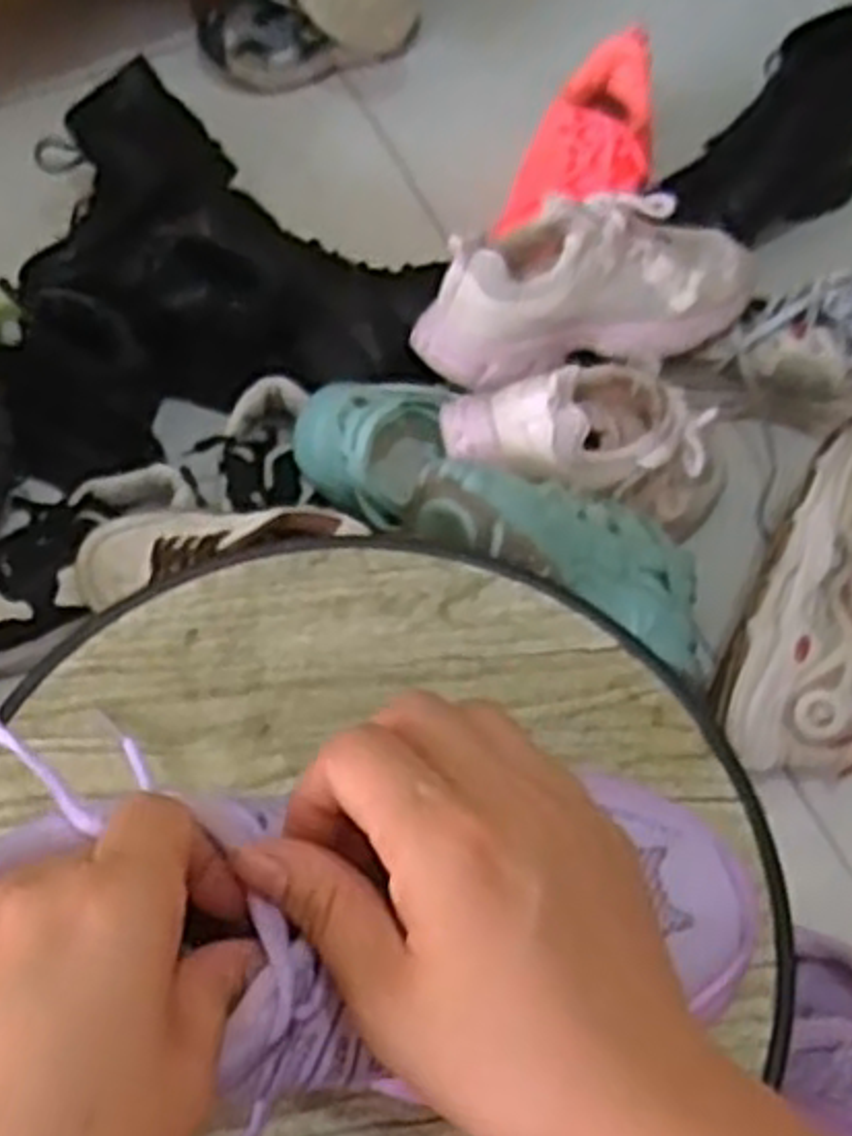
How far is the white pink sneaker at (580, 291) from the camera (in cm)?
87.6
